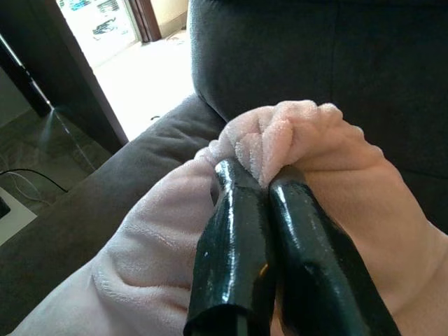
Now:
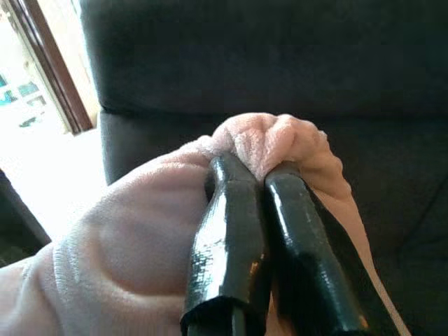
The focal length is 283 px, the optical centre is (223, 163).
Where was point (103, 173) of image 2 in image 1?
[192, 65]
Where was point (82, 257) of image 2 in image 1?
moved
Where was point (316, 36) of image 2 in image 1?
out of view
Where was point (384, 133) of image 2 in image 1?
out of view
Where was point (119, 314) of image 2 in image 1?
moved
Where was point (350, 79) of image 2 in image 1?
out of view
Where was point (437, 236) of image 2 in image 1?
out of view
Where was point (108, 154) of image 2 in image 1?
[199, 43]
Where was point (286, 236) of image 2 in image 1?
on the gripper
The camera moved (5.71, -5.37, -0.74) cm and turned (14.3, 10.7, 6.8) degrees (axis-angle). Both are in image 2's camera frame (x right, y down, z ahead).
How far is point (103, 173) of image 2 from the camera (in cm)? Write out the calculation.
Same point in image 1: (192, 65)
Lens distortion: small
Without the rotation = (192, 65) rotated by (-14.3, -10.7, -6.8) degrees = (132, 144)
Parallax in x = 132 - 103 = 29 px
Pixels from centre = 132 - 223 = -91 px
Depth = (focal length × move right - pixels from centre × move ahead) / parallax = (283 × 5.71 - (-91) × (-0.74)) / 29 = (1615.93 - 67.34) / 29 = 1548.59 / 29 = 53.4 cm
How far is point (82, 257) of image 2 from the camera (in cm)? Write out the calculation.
Same point in image 1: it moved, so can't triangulate
Estimated depth ≈ 8.2 cm
